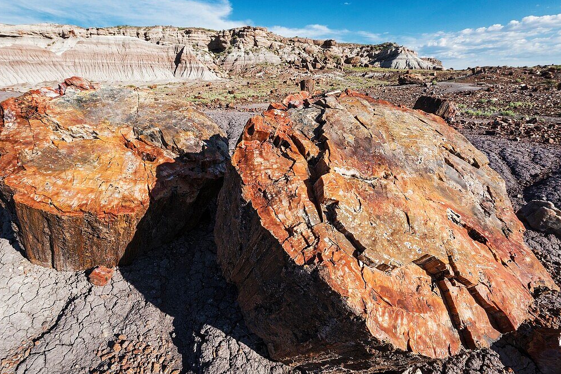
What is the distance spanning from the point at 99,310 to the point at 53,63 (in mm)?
35512

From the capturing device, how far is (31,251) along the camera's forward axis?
351 centimetres

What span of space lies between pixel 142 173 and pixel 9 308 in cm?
254

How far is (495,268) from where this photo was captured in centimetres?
243

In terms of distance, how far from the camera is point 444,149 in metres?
3.92

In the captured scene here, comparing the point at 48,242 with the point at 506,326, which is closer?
the point at 506,326

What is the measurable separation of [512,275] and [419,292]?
131 centimetres

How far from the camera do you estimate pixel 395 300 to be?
1866 mm

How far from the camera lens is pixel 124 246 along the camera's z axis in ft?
11.2

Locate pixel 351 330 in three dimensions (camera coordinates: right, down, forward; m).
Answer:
(0.53, 1.06, 1.78)

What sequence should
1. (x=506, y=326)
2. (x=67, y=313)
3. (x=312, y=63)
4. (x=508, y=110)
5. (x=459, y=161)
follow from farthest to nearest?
1. (x=312, y=63)
2. (x=508, y=110)
3. (x=459, y=161)
4. (x=67, y=313)
5. (x=506, y=326)

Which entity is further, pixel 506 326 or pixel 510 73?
pixel 510 73

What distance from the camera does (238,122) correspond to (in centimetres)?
961

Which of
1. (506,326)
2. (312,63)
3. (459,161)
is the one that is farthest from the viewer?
(312,63)

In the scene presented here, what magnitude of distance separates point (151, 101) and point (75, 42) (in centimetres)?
3476

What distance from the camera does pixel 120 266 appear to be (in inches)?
141

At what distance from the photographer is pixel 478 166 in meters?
4.11

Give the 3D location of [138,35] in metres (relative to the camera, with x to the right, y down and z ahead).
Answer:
(-21.99, -23.42, 38.53)

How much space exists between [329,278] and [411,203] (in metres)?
1.37

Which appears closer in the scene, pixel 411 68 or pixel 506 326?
pixel 506 326

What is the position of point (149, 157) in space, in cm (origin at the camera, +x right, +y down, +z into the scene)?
(-199, -44, 370)

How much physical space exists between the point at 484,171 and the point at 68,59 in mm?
37988

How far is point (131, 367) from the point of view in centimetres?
267
